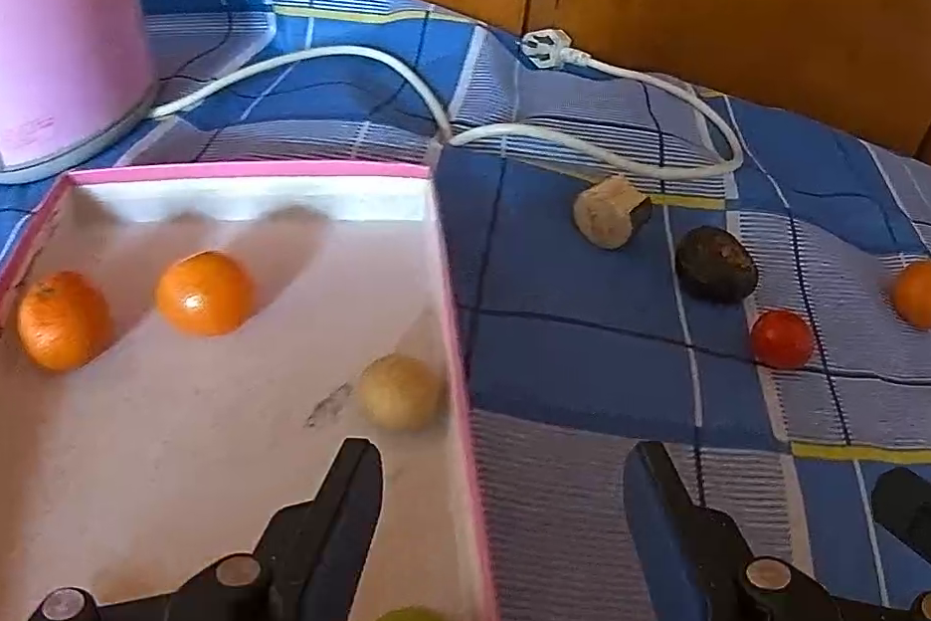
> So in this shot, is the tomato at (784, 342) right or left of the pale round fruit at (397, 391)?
right
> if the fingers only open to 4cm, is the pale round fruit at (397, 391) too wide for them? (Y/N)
N
